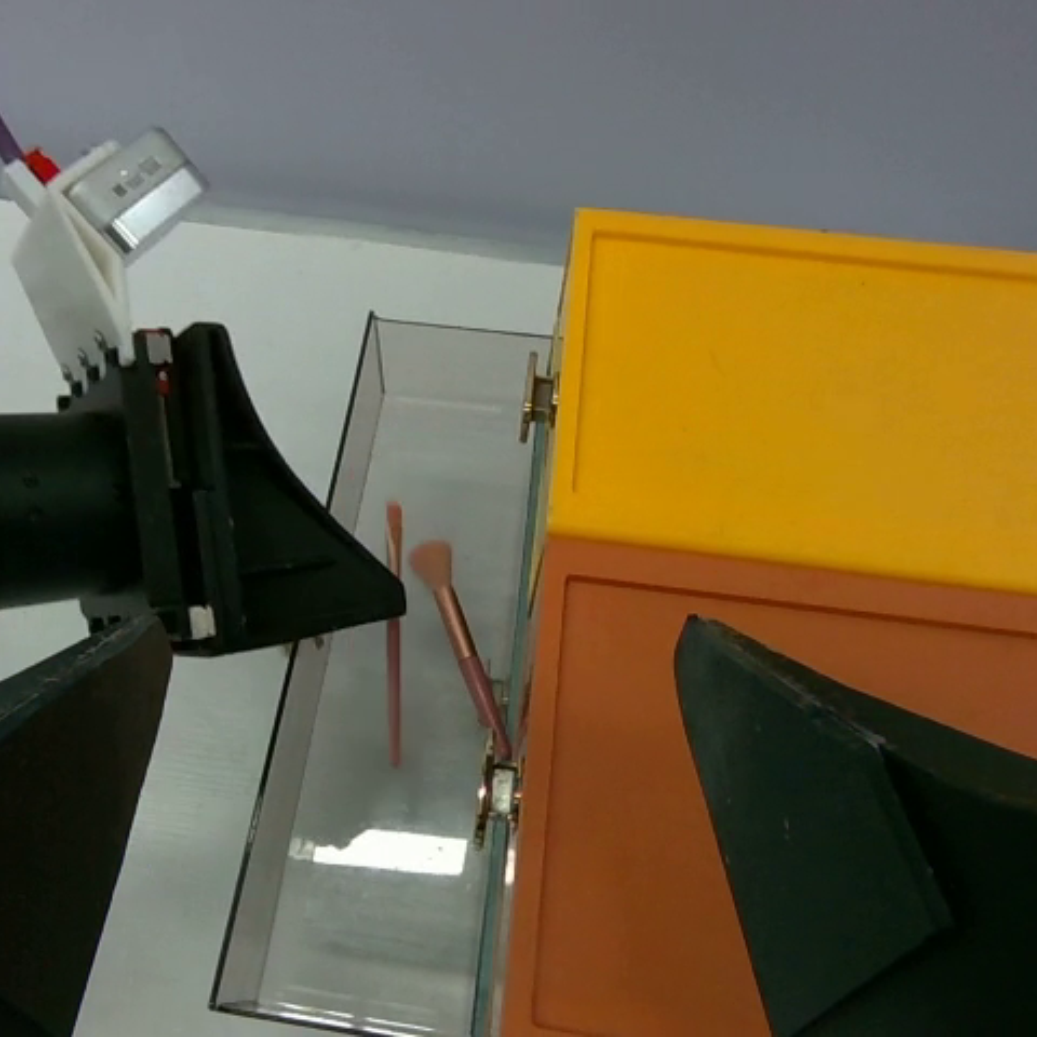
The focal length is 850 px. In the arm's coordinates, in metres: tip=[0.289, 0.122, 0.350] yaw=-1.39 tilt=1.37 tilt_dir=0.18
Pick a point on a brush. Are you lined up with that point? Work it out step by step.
Brush: at (431, 560)
Going straight down, the gripper lands at: (428, 877)
Error right in the picture ≈ 0.002 m
Error up in the picture ≈ 0.144 m
Picture right, in the arm's axes = (cos(yaw), sin(yaw)) = (cos(-1.39), sin(-1.39)) = (0.180, -0.984)
Picture up, in the arm's axes = (-sin(yaw), cos(yaw)) = (0.984, 0.180)
Move = error right × picture right + error up × picture up = 0.002 × (0.180, -0.984) + 0.144 × (0.984, 0.180) = (0.142, 0.024) m
Goal = tip + move = (0.289, 0.122) + (0.142, 0.024) = (0.431, 0.146) m
Length of the move = √(0.142² + 0.024²) = 0.144 m
Lined up (within 0.02 m)? 0.144 ≥ 0.02, so no
